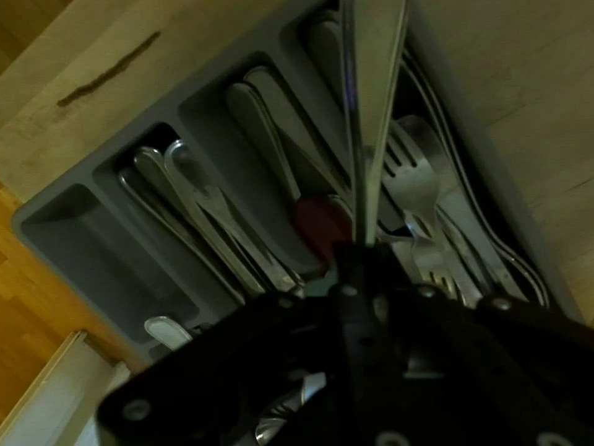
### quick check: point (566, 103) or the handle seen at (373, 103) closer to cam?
Pretty sure it's the handle seen at (373, 103).

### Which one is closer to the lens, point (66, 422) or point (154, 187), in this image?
Point (154, 187) is in front.

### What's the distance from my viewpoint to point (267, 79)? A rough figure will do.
I'd say 230 millimetres.

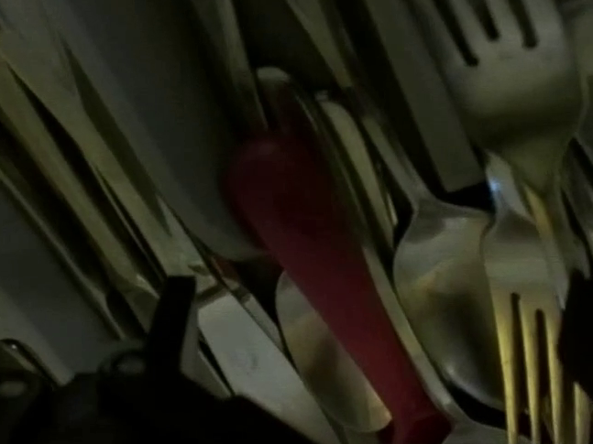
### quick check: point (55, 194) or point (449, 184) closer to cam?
Pretty sure it's point (449, 184).

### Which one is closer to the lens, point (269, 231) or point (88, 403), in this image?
Point (88, 403) is in front.

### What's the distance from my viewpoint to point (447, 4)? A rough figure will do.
I'd say 136 millimetres.

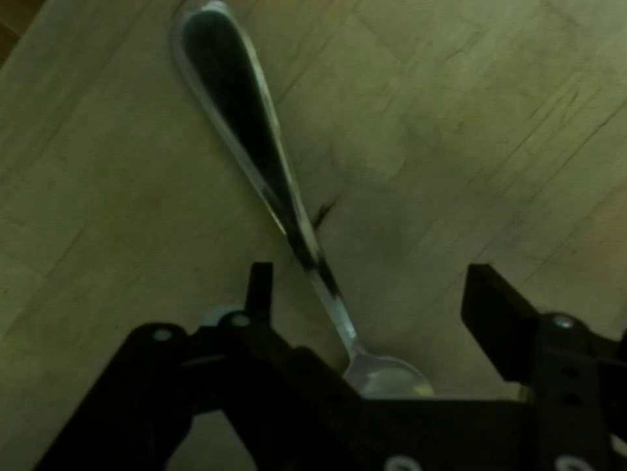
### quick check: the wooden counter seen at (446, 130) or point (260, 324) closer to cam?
Pretty sure it's point (260, 324).

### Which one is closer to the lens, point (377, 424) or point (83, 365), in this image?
Point (377, 424) is in front.

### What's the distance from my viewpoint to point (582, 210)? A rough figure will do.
I'd say 186 millimetres.

